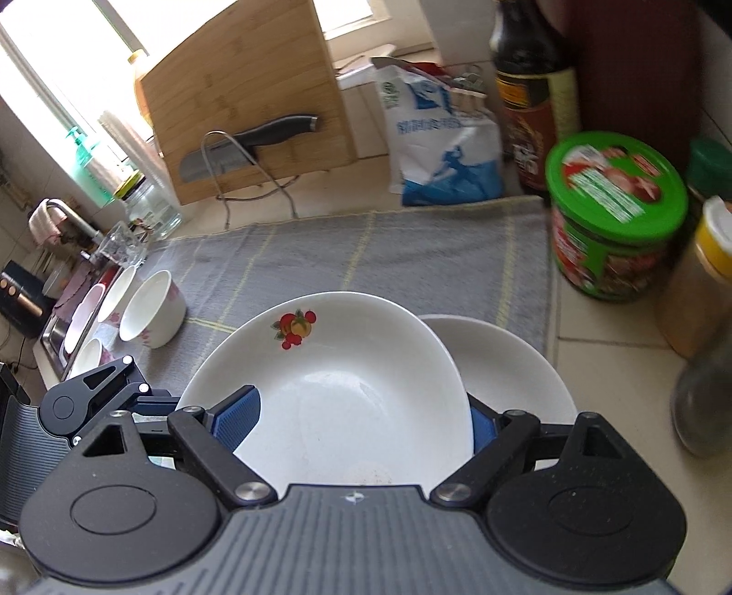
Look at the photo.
Does point (125, 179) fall at a range of less than 26 cm from the camera? Yes or no?
No.
Depth order question: does point (436, 183) come after point (284, 388) going away from the camera? Yes or no?
Yes.
Give the depth of point (379, 216) relative to the camera. Answer in centimetres. Use a full sentence.
The distance from the camera to point (379, 216) comes out to 34.2 cm.
For this image, is point (277, 426) less than 30 cm away from the camera? Yes or no?
Yes.
How far away does point (100, 148) sit from the point where this was shot? Answer in centimetres. Use a full sentence.
In camera coordinates, point (100, 148) has a depth of 70.0 cm.
